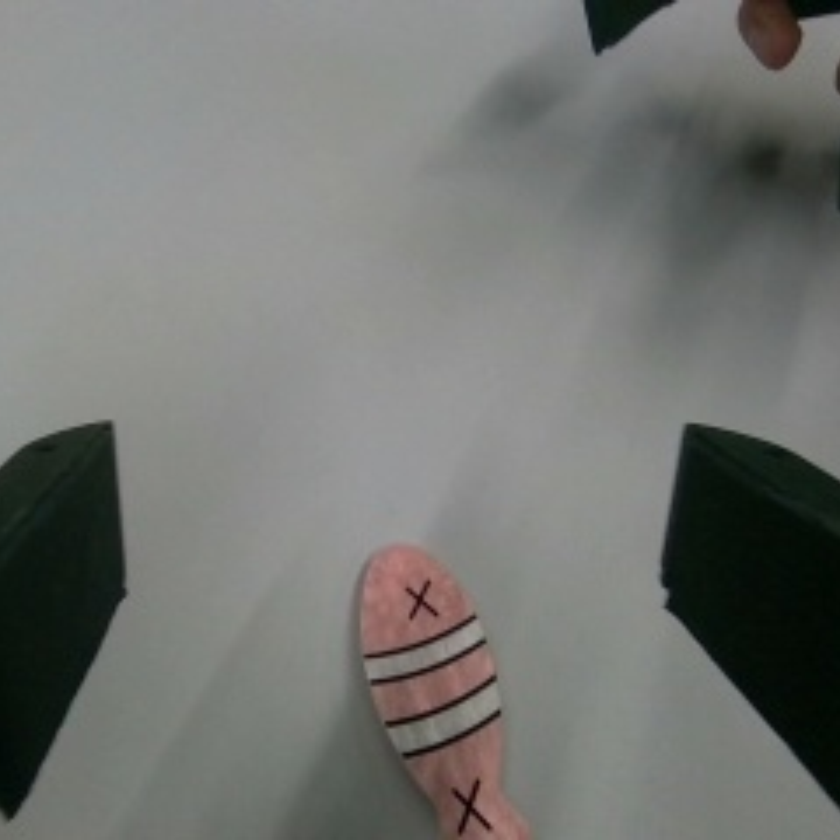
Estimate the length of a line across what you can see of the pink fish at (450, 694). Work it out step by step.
True size ≈ 2.1 cm
Edge pixels: (381, 709), (494, 685)
Size in the image = sqrt((494 - 381)^2 + (709 - 685)^2) = 116 px
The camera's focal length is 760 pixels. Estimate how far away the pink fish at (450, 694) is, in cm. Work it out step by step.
Depth = focal length * true size / size in the image = 760 * 2.1 / 116 = 13.8 cm
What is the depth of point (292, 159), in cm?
22.9
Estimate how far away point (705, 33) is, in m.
0.324
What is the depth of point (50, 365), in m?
0.170
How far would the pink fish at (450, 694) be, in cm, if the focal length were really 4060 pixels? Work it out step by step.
Depth = focal length * true size / size in the image = 4060 * 2.1 / 116 = 73.5 cm
